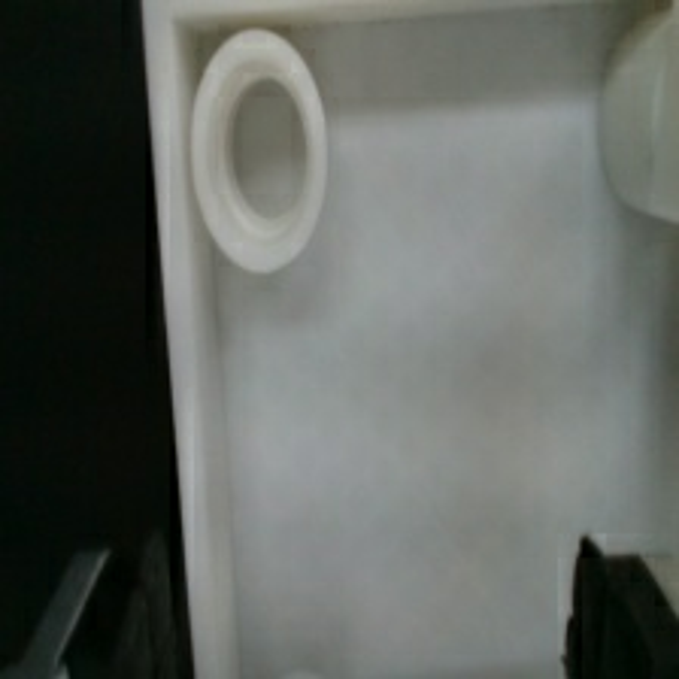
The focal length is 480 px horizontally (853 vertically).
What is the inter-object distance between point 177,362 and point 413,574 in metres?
0.087

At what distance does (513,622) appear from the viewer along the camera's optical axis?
166 millimetres

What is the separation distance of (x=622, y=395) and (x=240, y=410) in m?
0.124

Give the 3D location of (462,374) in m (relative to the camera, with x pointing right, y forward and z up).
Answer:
(0.038, 0.153, -0.007)

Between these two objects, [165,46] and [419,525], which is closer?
[165,46]

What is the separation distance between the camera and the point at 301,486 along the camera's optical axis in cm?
15.6

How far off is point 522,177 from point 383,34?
0.049 meters

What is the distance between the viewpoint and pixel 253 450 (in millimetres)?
154

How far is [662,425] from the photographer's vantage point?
0.519 feet

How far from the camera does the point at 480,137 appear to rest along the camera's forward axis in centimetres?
14.4

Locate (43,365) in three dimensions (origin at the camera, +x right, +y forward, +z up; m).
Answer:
(-0.094, 0.150, -0.005)

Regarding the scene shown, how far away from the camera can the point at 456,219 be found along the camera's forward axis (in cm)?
14.7

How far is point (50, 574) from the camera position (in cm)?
15.8

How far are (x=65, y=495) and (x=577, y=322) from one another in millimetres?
167

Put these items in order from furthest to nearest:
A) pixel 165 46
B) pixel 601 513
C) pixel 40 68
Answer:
1. pixel 601 513
2. pixel 40 68
3. pixel 165 46

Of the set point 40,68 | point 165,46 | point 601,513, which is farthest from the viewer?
point 601,513

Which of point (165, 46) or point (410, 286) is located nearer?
point (165, 46)

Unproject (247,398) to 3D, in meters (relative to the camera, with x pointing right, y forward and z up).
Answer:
(-0.031, 0.152, -0.012)

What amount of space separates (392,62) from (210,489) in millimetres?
87

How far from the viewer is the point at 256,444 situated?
0.505 ft

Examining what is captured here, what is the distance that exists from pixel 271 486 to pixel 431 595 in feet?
0.192

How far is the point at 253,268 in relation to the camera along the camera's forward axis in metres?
0.122
